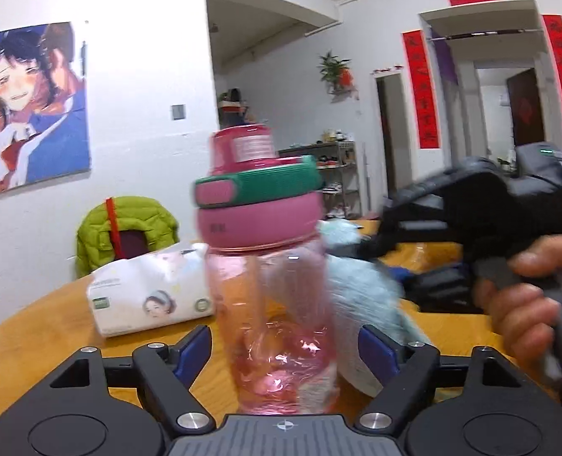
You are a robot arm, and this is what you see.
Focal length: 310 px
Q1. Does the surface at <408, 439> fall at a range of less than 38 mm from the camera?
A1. nope

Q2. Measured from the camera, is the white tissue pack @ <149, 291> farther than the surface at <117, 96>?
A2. nope

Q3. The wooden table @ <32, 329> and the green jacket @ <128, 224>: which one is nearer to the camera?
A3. wooden table

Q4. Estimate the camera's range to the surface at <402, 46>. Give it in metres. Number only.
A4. 2.384

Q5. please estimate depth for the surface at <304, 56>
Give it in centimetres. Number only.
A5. 309.1

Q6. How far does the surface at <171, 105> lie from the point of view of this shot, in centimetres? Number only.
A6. 164.6

